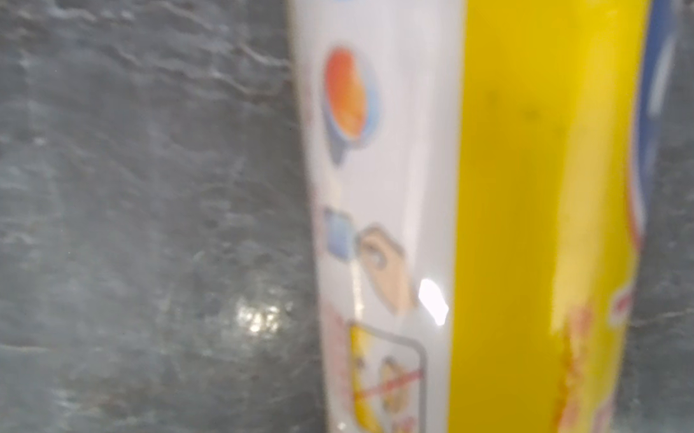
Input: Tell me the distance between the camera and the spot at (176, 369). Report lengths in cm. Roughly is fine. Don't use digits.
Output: nine centimetres
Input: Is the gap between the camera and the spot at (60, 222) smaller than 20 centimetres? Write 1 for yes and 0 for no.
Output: 1
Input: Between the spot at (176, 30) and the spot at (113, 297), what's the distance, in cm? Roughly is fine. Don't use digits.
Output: five centimetres
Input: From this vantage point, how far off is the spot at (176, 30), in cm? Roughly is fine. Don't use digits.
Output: eight centimetres
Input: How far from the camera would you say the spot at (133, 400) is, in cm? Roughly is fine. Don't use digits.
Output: ten centimetres
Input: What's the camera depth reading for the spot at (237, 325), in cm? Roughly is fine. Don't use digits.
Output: nine centimetres
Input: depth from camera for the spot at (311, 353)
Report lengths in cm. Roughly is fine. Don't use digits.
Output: nine centimetres
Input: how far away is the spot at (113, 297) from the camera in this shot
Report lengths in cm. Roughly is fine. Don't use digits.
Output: nine centimetres
